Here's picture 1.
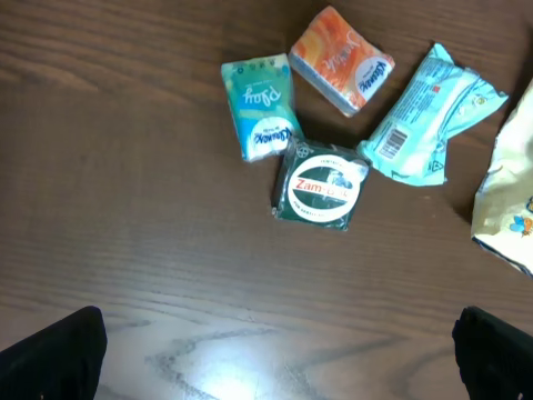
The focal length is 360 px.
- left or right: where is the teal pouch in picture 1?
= right
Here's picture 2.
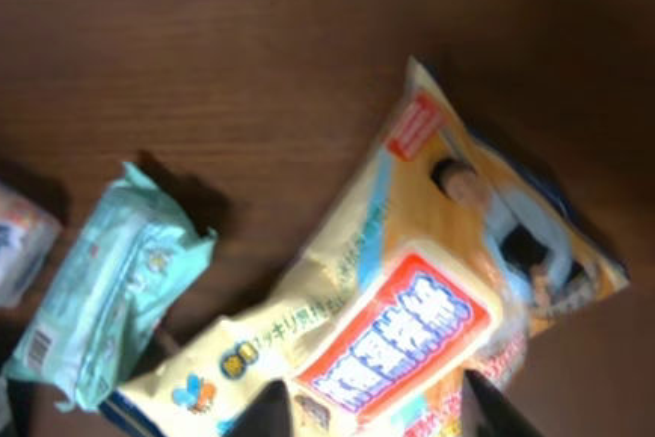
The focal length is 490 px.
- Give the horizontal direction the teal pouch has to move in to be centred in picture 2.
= right
